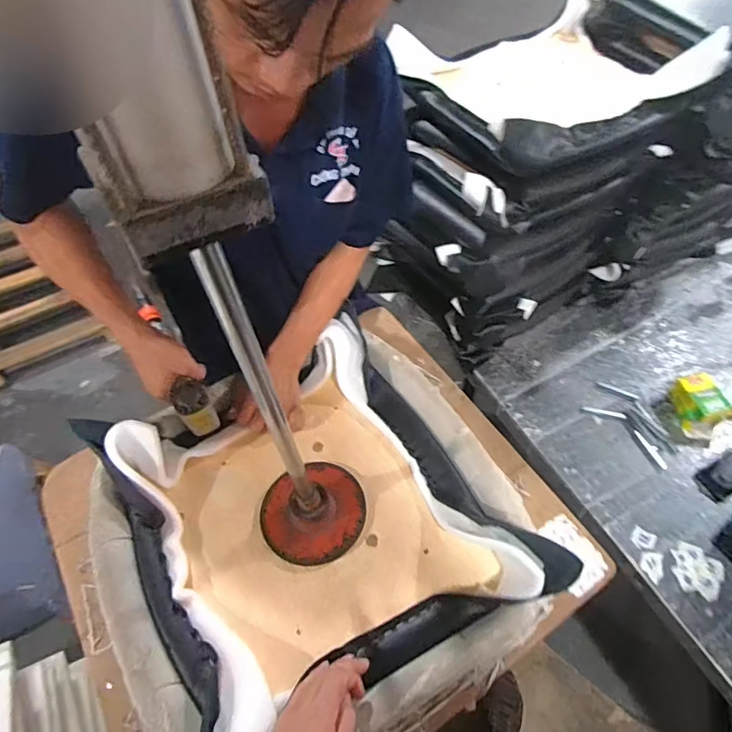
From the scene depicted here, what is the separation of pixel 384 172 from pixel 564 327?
0.833 m

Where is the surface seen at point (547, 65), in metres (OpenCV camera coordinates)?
(0.389, -0.637, 1.033)

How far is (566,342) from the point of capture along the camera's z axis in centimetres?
127.5

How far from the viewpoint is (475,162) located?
954mm

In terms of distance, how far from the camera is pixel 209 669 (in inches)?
22.57

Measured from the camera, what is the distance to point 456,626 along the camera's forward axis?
596 millimetres

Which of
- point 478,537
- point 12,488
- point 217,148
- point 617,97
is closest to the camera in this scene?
point 217,148

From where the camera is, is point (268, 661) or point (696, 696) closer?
point (268, 661)

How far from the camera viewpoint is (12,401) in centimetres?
220.3

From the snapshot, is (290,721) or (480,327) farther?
(480,327)

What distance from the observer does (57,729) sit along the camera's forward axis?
856 millimetres

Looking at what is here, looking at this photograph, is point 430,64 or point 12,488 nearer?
point 430,64

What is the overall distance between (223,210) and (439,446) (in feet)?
1.811

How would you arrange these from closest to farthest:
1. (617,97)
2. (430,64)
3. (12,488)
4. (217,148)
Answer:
1. (217,148)
2. (617,97)
3. (430,64)
4. (12,488)

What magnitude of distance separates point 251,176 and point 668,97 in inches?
40.60

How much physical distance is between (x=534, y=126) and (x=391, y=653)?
86.9 cm

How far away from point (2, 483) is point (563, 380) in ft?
4.477

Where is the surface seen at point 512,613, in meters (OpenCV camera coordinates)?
(0.185, 0.311, 0.581)

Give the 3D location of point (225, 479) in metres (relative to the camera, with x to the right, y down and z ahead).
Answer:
(-0.206, 0.170, 0.727)

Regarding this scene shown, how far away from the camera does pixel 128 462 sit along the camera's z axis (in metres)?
0.673

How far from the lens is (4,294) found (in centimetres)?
242.6

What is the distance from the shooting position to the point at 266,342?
782mm

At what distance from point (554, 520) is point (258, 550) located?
436 mm
